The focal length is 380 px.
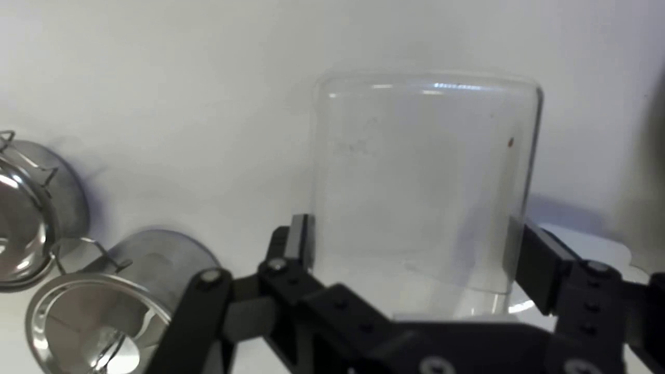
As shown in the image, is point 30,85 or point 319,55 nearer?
point 319,55

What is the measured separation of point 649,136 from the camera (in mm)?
216

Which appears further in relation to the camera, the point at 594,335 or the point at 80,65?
the point at 80,65

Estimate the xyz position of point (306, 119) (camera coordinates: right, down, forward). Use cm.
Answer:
(-1.7, -4.2, 23.2)

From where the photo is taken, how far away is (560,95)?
21.4 cm

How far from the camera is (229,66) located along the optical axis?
22.8 centimetres

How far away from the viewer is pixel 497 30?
0.21 m

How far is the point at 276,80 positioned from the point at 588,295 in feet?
0.61

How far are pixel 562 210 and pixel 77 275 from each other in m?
0.28

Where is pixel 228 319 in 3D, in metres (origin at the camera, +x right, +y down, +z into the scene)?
(-0.030, 0.037, 0.107)

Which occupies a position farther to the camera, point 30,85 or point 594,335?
point 30,85

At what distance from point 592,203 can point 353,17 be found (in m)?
0.18

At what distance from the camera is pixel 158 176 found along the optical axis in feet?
0.83

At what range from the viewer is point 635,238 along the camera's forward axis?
0.23m

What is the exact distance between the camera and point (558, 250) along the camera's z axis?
132 millimetres

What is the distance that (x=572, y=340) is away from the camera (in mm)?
81

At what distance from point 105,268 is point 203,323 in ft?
0.49

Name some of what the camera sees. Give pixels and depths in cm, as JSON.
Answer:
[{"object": "plate", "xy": [584, 244], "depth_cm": 23.4}]
